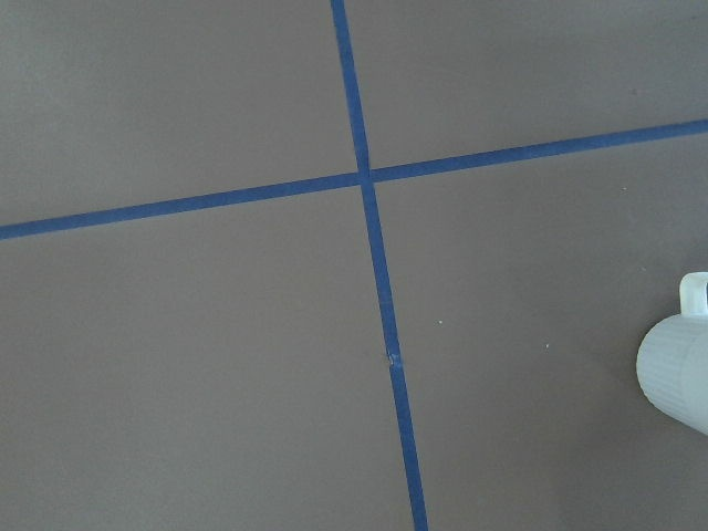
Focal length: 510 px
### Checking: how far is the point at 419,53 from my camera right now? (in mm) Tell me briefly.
Approximately 375 mm.

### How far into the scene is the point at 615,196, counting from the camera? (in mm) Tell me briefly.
Maybe 373 mm.

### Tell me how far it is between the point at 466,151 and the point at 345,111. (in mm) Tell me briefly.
~92 mm

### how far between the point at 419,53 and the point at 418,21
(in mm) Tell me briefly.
That's roughly 24 mm.

